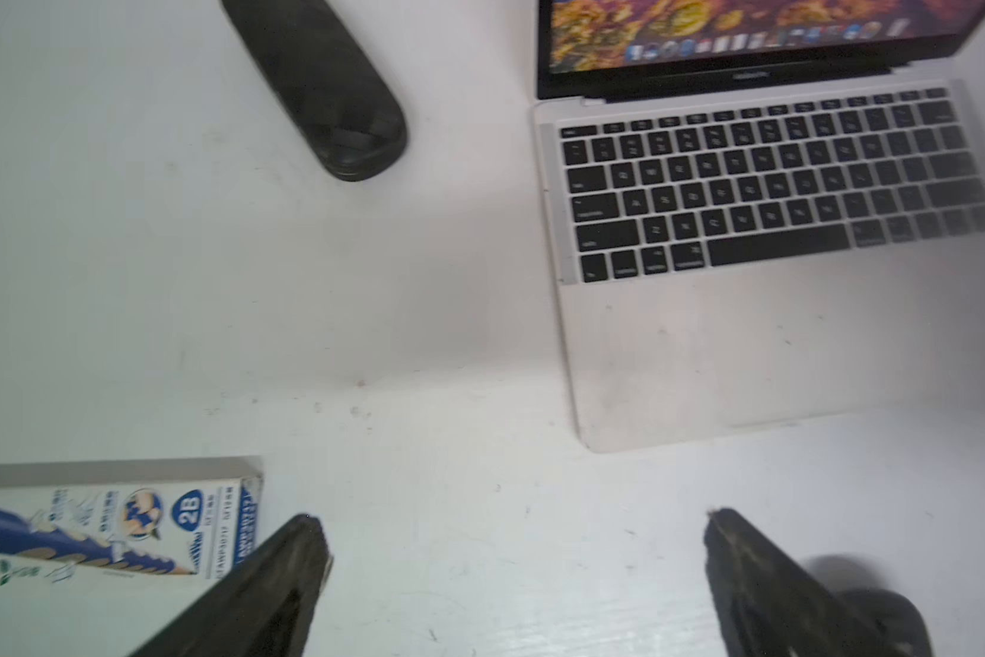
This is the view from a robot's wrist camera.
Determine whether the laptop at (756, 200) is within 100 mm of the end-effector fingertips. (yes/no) No.
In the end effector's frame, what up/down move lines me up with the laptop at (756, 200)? 27 mm up.
